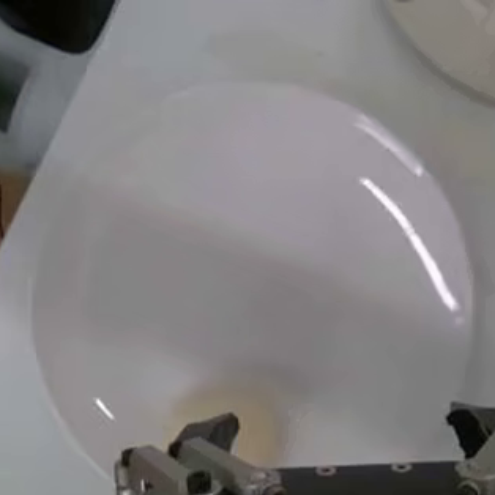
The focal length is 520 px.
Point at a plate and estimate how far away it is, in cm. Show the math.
Location: (253, 282)
Endpoints: (34, 284), (469, 266)
Size in the image = sqrt((469 - 34)^2 + (284 - 266)^2) = 435 px
Physical size ≈ 31.3 cm
Distance from the camera = focal length * physical size / size in the image = 520 * 31.3 / 435 = 37.4 cm
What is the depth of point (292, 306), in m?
0.393
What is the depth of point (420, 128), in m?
0.421
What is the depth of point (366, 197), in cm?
39.8
